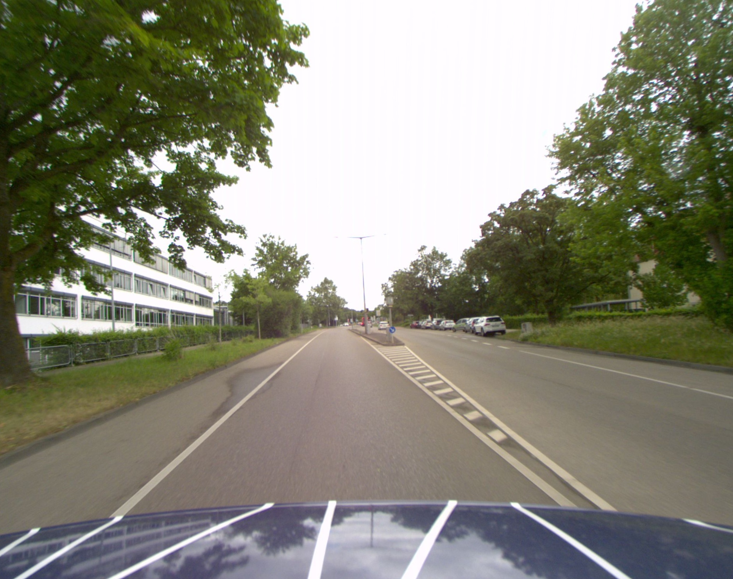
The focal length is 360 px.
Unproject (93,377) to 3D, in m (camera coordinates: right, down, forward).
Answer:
(-7.32, 2.32, 8.66)

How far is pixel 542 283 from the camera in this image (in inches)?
1040

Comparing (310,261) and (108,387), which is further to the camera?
(310,261)

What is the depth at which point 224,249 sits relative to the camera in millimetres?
11925

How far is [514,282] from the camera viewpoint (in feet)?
93.0

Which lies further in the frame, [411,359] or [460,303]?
[460,303]

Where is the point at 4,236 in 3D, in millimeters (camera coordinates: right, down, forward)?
(-7150, -1049, 6455)

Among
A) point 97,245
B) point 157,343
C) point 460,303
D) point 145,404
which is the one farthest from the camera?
point 460,303

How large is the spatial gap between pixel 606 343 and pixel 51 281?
71.1ft

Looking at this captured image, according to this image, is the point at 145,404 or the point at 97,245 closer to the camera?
the point at 145,404

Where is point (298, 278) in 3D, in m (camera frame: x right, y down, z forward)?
(-8.47, -1.22, 42.61)

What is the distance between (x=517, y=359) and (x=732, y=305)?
6782 millimetres

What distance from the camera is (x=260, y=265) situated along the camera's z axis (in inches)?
1747

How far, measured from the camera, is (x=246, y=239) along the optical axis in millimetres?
13140

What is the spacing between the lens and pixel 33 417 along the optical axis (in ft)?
17.0

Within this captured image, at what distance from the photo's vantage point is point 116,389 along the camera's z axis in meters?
7.52

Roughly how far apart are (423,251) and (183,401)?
6838 centimetres

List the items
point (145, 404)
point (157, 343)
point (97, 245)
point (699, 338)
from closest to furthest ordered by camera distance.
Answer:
point (145, 404), point (97, 245), point (699, 338), point (157, 343)

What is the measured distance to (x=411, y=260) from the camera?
70.8 meters

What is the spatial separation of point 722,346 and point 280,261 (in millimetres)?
37376

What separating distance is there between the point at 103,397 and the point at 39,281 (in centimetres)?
838

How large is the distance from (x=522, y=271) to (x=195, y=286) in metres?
50.8

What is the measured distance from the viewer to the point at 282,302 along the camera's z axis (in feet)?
106
